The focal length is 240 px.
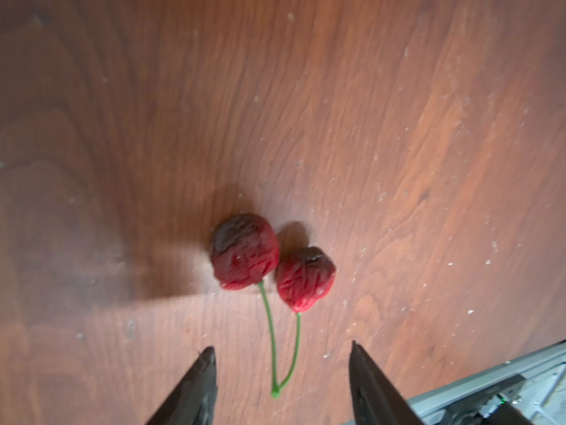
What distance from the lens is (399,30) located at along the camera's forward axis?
112 millimetres

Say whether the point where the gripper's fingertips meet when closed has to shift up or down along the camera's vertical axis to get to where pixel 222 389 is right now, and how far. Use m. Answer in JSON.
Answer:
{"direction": "down", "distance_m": 0.047}

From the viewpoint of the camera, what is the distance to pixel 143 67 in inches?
3.18

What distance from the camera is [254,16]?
88mm

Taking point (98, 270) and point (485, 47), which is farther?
point (485, 47)

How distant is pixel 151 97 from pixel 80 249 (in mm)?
59

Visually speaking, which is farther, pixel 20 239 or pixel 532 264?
pixel 532 264

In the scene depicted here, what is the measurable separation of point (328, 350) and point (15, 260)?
0.571 feet

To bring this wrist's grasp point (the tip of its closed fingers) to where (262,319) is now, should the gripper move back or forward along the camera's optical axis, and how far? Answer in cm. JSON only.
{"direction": "forward", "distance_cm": 4.4}

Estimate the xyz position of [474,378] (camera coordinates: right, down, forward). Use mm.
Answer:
(266, 215, 321)

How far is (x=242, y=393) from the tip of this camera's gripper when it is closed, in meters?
0.085

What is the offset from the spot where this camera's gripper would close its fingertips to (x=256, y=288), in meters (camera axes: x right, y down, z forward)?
(-0.014, -0.015, 0.036)

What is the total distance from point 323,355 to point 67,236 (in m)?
0.164

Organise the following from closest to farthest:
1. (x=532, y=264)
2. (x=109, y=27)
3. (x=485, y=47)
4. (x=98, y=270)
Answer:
(x=109, y=27) → (x=98, y=270) → (x=485, y=47) → (x=532, y=264)

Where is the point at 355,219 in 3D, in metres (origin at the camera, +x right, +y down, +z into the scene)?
(0.043, 0.004, 0.140)

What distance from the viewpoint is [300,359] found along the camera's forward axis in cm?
16.3

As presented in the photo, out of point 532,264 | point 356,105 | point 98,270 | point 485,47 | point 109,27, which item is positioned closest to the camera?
point 109,27

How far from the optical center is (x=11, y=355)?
9.3 centimetres

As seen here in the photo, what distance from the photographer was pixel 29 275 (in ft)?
0.285

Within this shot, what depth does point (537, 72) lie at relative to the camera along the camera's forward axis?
0.160 meters

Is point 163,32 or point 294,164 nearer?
point 163,32

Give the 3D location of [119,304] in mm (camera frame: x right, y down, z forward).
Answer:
(-71, 37, 102)

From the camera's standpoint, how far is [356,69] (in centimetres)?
11.0

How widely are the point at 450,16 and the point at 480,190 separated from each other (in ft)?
0.385

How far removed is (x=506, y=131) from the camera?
0.169 m

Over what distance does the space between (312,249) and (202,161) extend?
2.53 inches

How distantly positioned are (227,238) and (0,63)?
0.080 meters
